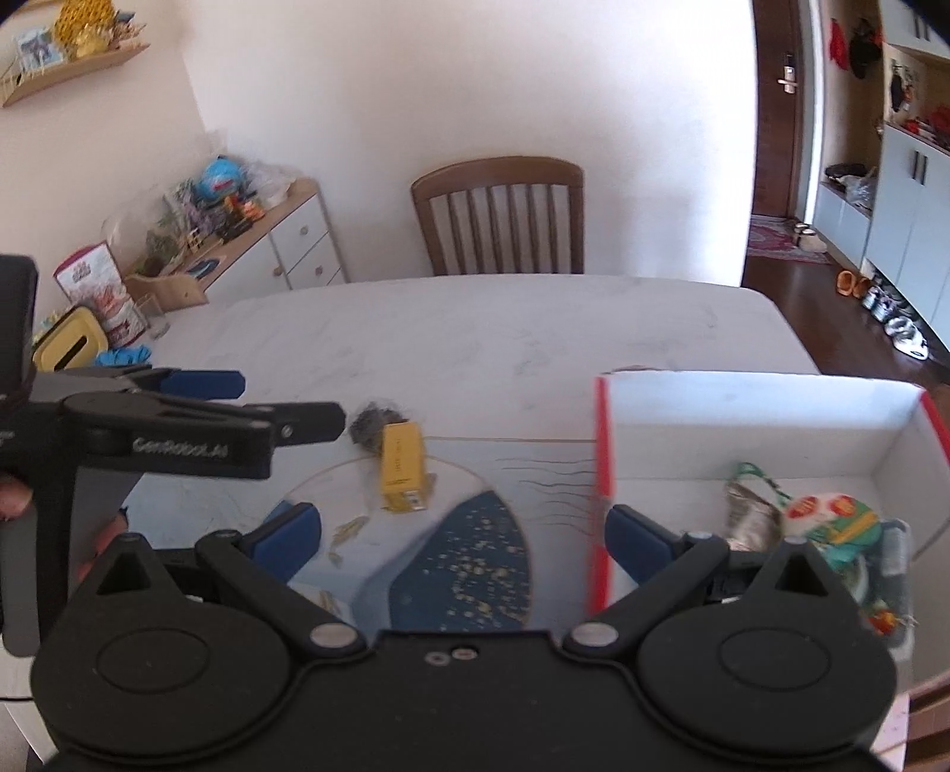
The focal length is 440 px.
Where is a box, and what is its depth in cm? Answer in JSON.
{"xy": [404, 486], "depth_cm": 33.0}
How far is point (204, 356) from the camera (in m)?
0.602
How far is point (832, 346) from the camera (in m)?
1.416
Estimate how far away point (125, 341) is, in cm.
70.8
